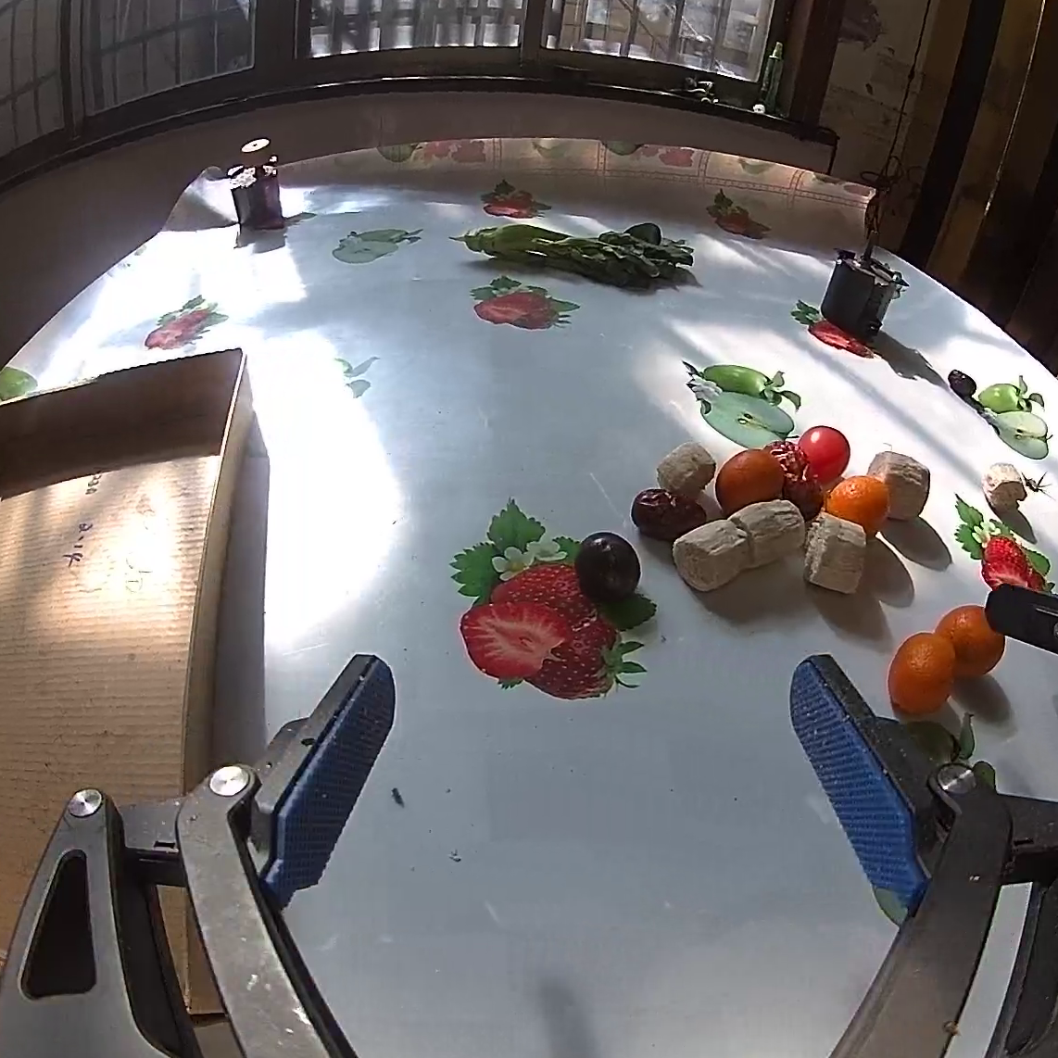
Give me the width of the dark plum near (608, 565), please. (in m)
0.025 meters.
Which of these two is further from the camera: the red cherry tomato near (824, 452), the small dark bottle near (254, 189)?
The small dark bottle.
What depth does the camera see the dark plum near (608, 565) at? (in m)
0.215 meters.
